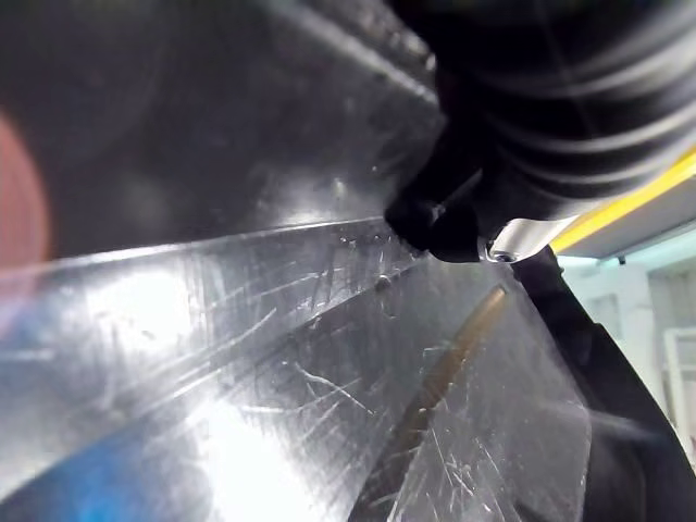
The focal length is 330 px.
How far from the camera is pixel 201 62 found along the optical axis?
2.34 inches

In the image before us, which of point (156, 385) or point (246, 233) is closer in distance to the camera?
point (156, 385)

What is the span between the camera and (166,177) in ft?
0.256

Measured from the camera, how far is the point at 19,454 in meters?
0.061

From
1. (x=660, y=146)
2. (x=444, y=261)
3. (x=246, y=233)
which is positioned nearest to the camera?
(x=660, y=146)

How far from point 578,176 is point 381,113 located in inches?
2.83

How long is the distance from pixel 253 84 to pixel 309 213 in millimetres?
54

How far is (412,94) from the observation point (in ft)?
0.473

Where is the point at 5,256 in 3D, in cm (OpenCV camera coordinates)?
(-7.0, -0.3, 6.5)

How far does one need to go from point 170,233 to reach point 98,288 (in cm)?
2.1

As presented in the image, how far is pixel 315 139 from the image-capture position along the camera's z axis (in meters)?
0.094

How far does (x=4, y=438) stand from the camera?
60 mm

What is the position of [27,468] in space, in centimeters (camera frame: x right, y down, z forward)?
(-6.3, 3.8, 6.2)

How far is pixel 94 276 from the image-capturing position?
0.076 metres

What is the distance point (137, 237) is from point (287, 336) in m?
0.051

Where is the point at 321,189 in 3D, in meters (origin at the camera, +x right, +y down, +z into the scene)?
(-0.012, -0.030, 0.118)

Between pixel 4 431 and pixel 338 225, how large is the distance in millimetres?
105

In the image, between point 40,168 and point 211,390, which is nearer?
point 40,168

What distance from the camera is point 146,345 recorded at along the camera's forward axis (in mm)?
80

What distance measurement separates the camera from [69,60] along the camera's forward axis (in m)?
0.087

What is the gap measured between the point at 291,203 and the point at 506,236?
7.3 centimetres

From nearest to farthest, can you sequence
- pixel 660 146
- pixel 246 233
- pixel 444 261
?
pixel 660 146, pixel 246 233, pixel 444 261
